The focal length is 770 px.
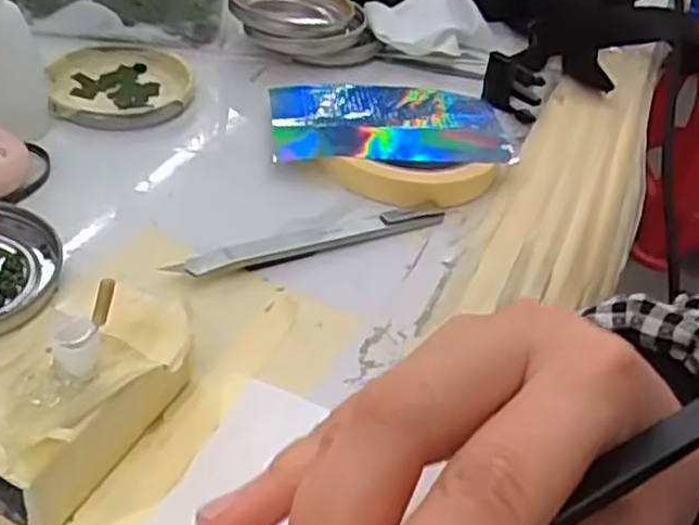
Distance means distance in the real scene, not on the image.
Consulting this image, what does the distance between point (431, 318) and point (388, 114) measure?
5.78 inches

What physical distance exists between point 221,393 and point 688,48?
0.379 meters

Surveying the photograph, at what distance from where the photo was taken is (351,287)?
12.95 inches

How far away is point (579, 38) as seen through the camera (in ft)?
1.682

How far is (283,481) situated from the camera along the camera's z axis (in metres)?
0.171

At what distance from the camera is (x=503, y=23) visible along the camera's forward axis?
56.0cm

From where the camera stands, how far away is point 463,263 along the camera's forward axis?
346mm

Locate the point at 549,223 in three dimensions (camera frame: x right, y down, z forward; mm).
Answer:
(95, -18, 369)

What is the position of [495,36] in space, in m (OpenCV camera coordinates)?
(0.102, -0.157, 0.542)

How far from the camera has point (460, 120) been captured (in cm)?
42.4

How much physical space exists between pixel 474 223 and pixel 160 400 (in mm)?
175

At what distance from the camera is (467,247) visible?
0.355 m

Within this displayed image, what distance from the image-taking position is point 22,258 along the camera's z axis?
31.5 centimetres

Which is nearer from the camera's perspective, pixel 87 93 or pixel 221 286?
pixel 221 286

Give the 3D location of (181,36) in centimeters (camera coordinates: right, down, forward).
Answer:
(-10.5, -14.0, 47.8)

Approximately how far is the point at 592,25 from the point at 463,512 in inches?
17.19

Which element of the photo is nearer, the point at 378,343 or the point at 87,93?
the point at 378,343

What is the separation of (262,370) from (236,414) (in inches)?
0.92

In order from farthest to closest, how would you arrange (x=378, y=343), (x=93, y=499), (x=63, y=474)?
(x=378, y=343) > (x=93, y=499) > (x=63, y=474)

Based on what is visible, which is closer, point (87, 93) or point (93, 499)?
point (93, 499)

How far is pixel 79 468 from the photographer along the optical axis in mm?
220

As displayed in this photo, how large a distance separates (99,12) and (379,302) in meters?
0.275

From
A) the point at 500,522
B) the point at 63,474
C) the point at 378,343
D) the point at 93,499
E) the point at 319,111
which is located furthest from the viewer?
the point at 319,111
